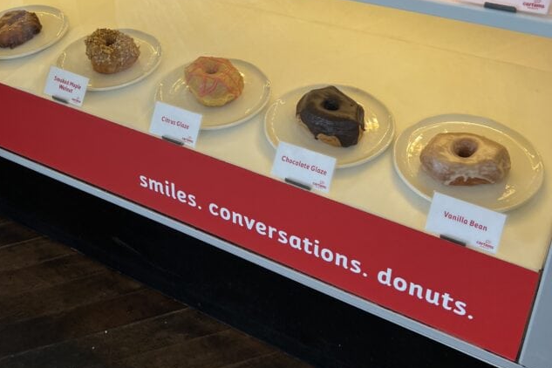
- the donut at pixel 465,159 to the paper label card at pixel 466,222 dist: 78 mm
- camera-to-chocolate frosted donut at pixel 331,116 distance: 1108 mm
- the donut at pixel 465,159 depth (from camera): 1038 mm
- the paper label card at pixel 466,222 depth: 996 mm
